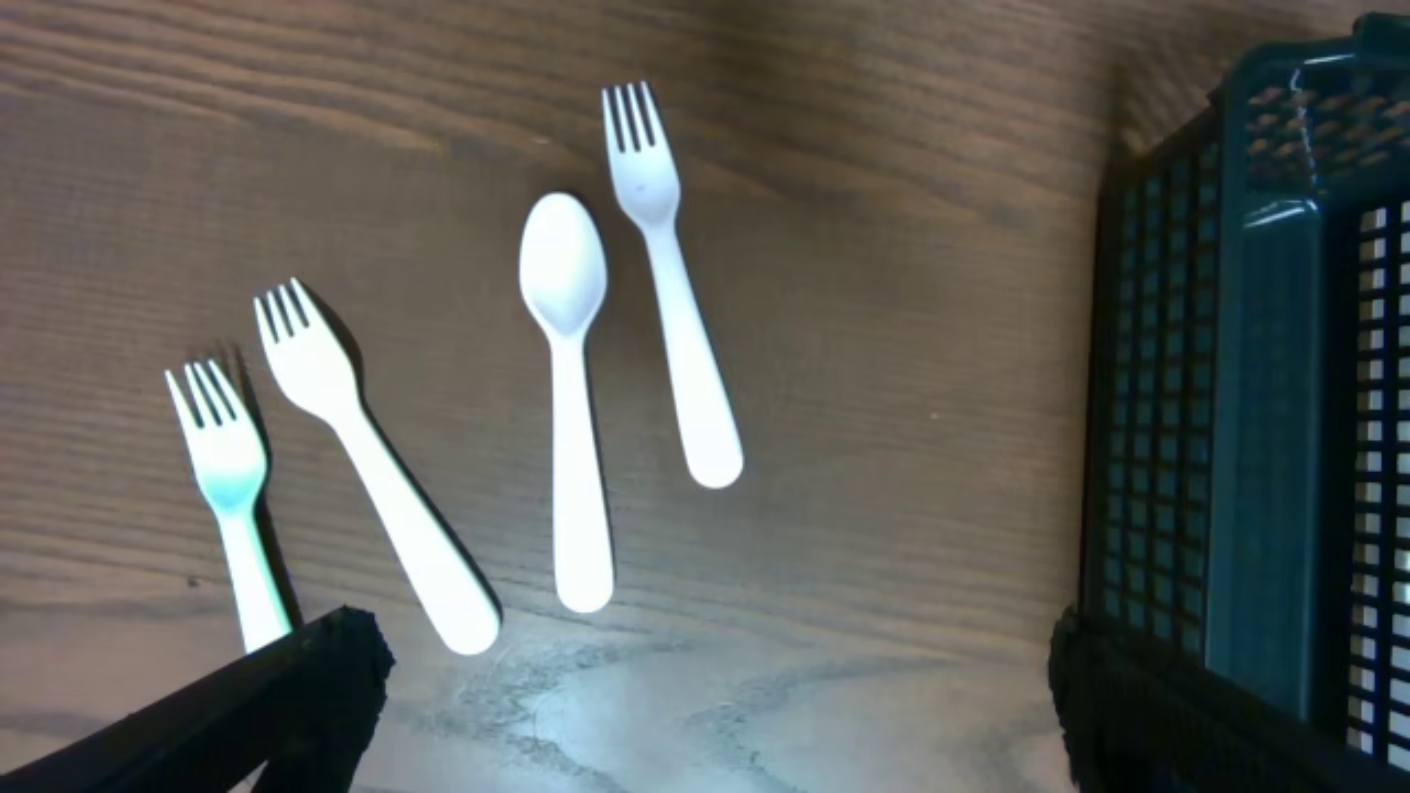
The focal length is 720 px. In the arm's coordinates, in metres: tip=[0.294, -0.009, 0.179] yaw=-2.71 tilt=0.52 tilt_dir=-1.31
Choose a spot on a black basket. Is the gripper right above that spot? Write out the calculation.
Black basket: pixel (1206, 562)
Going straight down, the gripper lands at: (661, 511)
Error right in the image ~ 0.160 m
Error up in the image ~ -0.008 m
Image right, in the arm's axes = (cos(yaw), sin(yaw)) = (cos(-2.71), sin(-2.71)) = (-0.908, -0.418)
Image up, in the arm's axes = (-sin(yaw), cos(yaw)) = (0.418, -0.908)
Move = error right * image right + error up * image up = 0.160 * (-0.908, -0.418) + (-0.008) * (0.418, -0.908) = (-0.149, -0.060) m
Target = tip + move = (0.294, -0.009) + (-0.149, -0.060) = (0.145, -0.069) m
Length of the move = sqrt((-0.149)**2 + (-0.060)**2) = 0.161 m
Lined up (within 0.02 m)? 0.161 >= 0.02, so no
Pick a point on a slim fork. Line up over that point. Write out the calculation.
Slim fork: pixel (640, 150)
Going straight down, the gripper lands at: (661, 511)
Error right in the image ~ -0.011 m
Error up in the image ~ 0.141 m
Image right, in the arm's axes = (cos(yaw), sin(yaw)) = (cos(-2.71), sin(-2.71)) = (-0.908, -0.418)
Image up, in the arm's axes = (-sin(yaw), cos(yaw)) = (0.418, -0.908)
Move = error right * image right + error up * image up = -0.011 * (-0.908, -0.418) + 0.141 * (0.418, -0.908) = (0.069, -0.123) m
Target = tip + move = (0.294, -0.009) + (0.069, -0.123) = (0.363, -0.132) m
Length of the move = sqrt(0.069**2 + (-0.123)**2) = 0.141 m
Lined up to begin with (within 0.02 m)? 0.141 >= 0.02, so no
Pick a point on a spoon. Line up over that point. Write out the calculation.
Spoon: pixel (560, 250)
Going straight down, the gripper lands at: (661, 511)
Error right in the image ~ -0.041 m
Error up in the image ~ 0.100 m
Image right, in the arm's axes = (cos(yaw), sin(yaw)) = (cos(-2.71), sin(-2.71)) = (-0.908, -0.418)
Image up, in the arm's axes = (-sin(yaw), cos(yaw)) = (0.418, -0.908)
Move = error right * image right + error up * image up = -0.041 * (-0.908, -0.418) + 0.100 * (0.418, -0.908) = (0.079, -0.074) m
Target = tip + move = (0.294, -0.009) + (0.079, -0.074) = (0.373, -0.083) m
Length of the move = sqrt(0.079**2 + (-0.074)**2) = 0.108 m
Lined up to begin with (within 0.02 m)? 0.108 >= 0.02, so no
